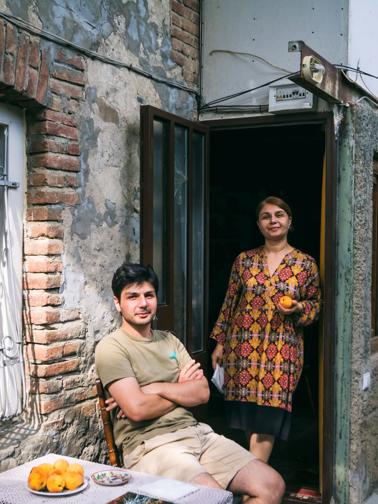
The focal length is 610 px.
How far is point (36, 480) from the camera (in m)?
2.203
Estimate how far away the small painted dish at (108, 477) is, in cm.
230.1
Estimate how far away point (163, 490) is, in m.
2.234
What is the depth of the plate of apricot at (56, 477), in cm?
220.5
